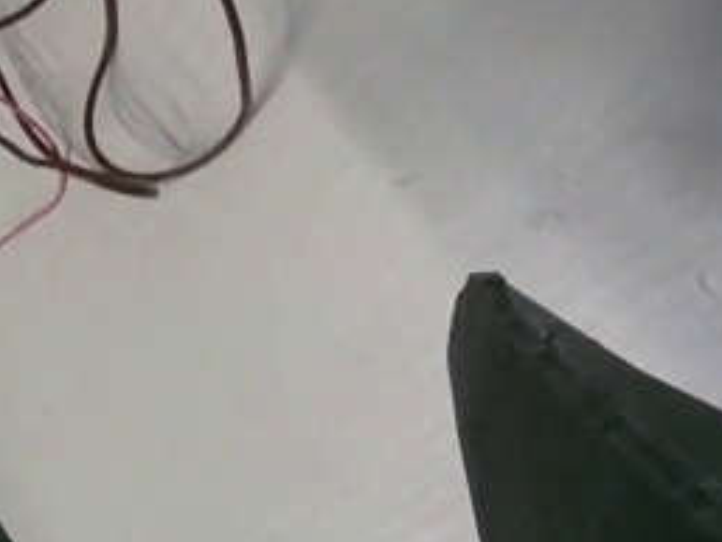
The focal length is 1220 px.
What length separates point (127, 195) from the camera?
247 millimetres

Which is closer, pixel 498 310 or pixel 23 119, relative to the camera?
pixel 498 310

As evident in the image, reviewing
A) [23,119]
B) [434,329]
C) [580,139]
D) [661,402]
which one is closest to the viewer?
[661,402]

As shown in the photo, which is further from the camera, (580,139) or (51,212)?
(51,212)

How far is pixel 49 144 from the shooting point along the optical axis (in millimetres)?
257

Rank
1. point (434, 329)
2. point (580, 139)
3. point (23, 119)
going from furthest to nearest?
point (23, 119) > point (434, 329) > point (580, 139)

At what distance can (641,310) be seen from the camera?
0.182 metres

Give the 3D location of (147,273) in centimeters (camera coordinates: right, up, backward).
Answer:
(-4.6, 0.0, -25.5)

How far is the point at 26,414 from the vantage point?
0.317 metres

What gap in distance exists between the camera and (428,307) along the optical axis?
0.683 feet

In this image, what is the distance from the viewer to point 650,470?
0.297ft

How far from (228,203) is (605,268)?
0.077 m

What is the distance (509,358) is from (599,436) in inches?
1.06

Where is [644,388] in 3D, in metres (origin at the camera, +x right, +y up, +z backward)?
(0.024, -0.010, -0.109)

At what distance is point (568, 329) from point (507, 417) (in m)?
0.011

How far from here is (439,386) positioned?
0.215 metres

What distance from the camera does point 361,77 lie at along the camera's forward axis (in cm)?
19.5

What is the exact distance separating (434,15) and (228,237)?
7.1 centimetres

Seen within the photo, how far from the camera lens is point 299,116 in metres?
0.207

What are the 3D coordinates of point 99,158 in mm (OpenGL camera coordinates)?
(-55, 24, -247)
